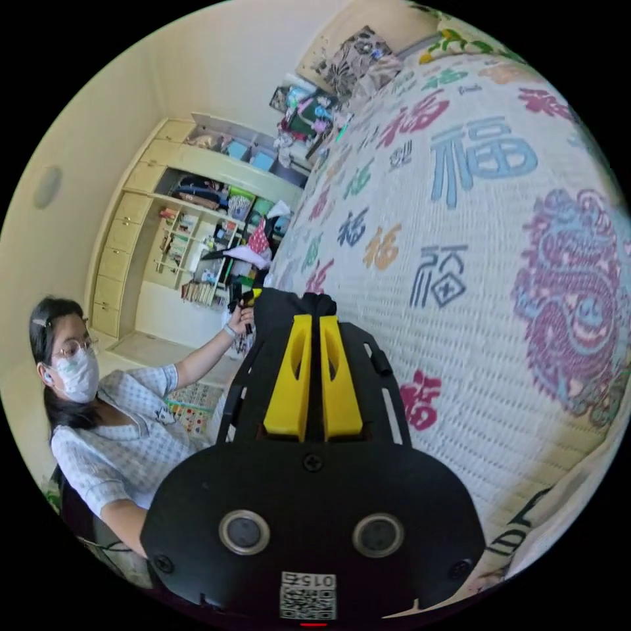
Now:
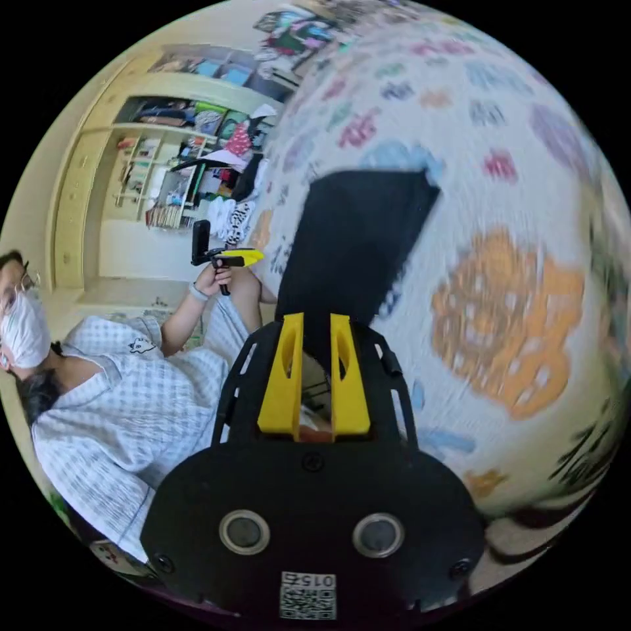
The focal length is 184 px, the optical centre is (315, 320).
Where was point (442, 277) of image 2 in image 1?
hidden
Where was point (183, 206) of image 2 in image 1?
[215, 286]
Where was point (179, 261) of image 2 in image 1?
[210, 332]
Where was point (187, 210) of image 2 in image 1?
[220, 290]
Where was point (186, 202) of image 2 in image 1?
[219, 283]
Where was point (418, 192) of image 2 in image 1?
hidden
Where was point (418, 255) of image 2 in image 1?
hidden
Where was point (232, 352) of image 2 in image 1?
hidden
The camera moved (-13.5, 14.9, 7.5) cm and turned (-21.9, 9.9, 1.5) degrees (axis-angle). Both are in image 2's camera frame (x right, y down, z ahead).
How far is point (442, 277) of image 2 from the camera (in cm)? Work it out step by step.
In image 1: hidden, so can't triangulate
Depth ≈ 15.5 cm
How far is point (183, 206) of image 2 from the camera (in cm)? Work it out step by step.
In image 1: (215, 286)
Lens distortion: too large to triangulate
Depth ≈ 149.1 cm
